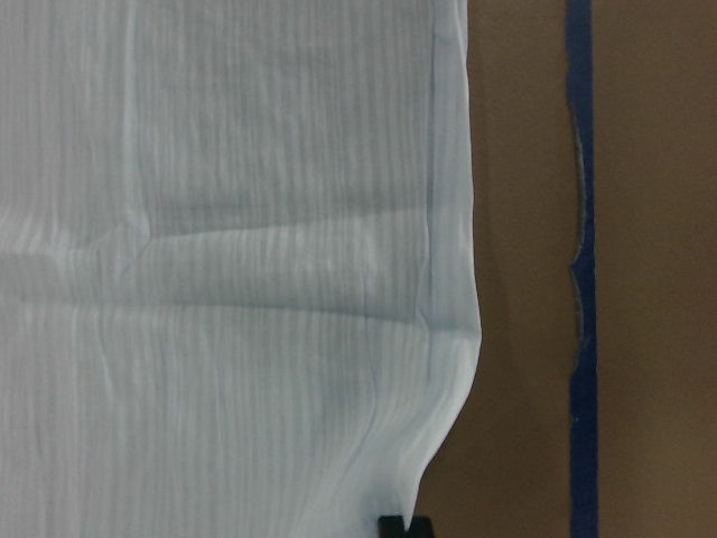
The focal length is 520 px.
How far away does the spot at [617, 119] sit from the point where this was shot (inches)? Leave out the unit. 7.5
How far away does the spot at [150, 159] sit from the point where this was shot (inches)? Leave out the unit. 8.1
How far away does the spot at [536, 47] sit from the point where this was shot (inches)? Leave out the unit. 7.7
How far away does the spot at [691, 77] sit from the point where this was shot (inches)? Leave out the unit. 7.5
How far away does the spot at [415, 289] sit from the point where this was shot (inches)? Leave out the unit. 7.6
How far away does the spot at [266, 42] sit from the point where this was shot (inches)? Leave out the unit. 8.0
